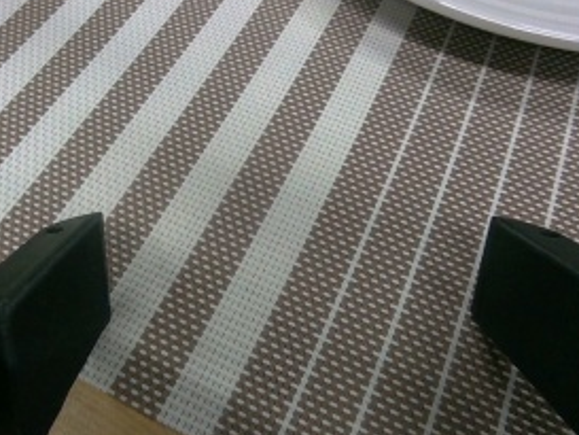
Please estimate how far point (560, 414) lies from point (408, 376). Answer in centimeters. 3.0
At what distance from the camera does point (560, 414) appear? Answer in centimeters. 7.3
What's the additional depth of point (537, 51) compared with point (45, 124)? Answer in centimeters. 2.5
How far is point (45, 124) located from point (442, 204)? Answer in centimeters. 10.6
